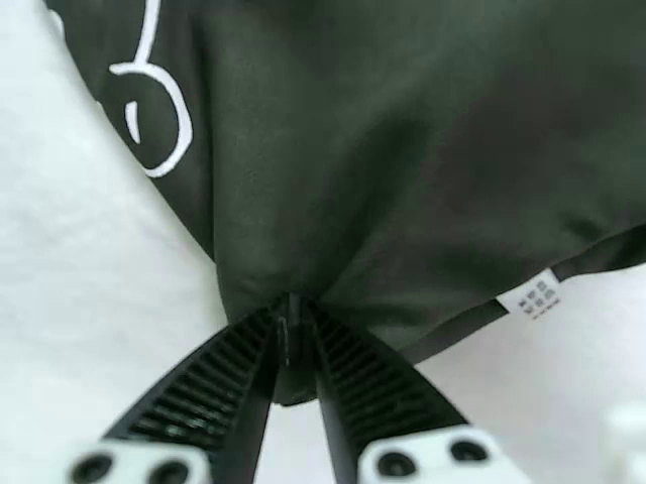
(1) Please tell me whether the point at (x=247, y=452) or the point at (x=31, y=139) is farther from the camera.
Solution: Farther: the point at (x=31, y=139)
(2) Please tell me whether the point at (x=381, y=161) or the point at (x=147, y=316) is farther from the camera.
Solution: Farther: the point at (x=147, y=316)
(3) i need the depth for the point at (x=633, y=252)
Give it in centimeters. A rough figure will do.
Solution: It's roughly 13 centimeters from the lens.
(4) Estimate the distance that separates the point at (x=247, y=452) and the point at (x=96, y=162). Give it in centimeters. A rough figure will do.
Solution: Around 9 centimeters.
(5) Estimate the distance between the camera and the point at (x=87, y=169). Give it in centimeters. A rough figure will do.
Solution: Somewhere near 14 centimeters.
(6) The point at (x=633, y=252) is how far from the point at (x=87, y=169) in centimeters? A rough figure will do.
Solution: My estimate is 16 centimeters.
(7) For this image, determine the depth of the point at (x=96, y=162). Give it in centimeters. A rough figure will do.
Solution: About 14 centimeters from the camera.
